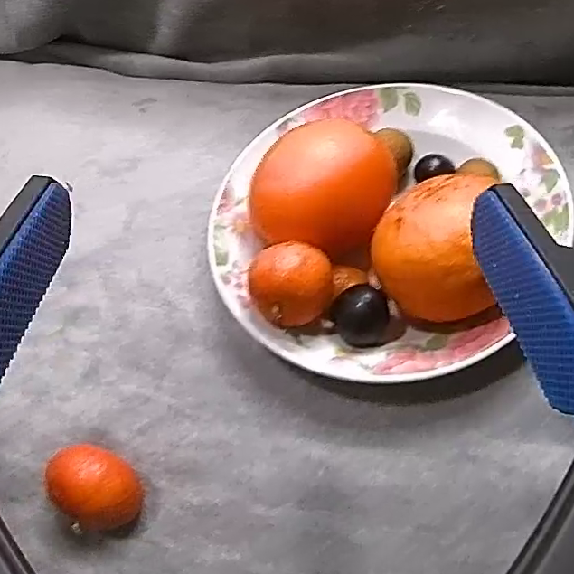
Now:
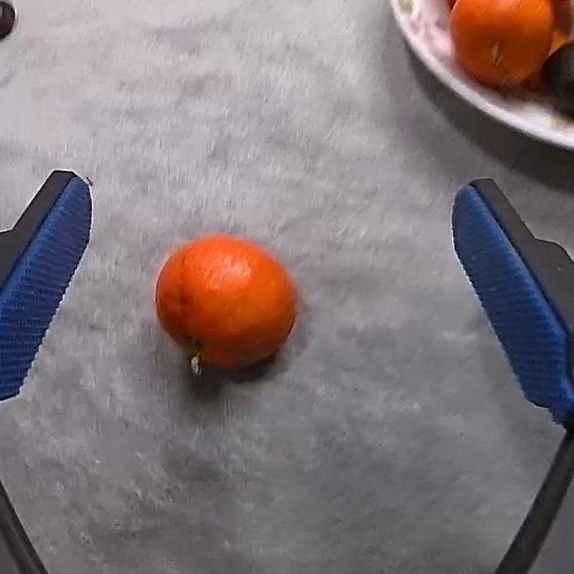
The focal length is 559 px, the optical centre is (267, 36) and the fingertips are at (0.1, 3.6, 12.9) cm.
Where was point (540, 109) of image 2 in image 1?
[328, 342]
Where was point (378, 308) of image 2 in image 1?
[206, 490]
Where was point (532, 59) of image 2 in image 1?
[314, 308]
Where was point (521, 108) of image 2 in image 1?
[310, 343]
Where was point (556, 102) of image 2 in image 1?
[341, 335]
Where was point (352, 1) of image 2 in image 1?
[195, 238]
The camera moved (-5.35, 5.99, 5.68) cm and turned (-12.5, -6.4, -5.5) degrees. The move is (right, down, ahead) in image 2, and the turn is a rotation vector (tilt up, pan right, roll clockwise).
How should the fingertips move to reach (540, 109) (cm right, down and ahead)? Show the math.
Same point in image 1: (328, 342)
Lens distortion: too large to triangulate
Estimated depth ≈ 17.5 cm
Right of the camera ≈ 9.4 cm
Down from the camera ≈ 2.5 cm
From the fingertips = (right, down, depth) - fingertips = (9.4, 2.5, 17.5) - (0.1, 3.6, 12.9) = (9.3, -1.1, 4.6) cm
Would closing now pinch that exact spot? no
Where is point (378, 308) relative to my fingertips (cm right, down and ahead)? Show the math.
Same point in image 1: (206, 490)
Lens distortion: too large to triangulate
Estimated depth ≈ 15.5 cm
Right of the camera ≈ 3.4 cm
Down from the camera ≈ 8.4 cm
From the fingertips = (right, down, depth) - fingertips = (3.4, 8.4, 15.5) - (0.1, 3.6, 12.9) = (3.3, 4.8, 2.6) cm
Would closing now pinch that exact spot? no
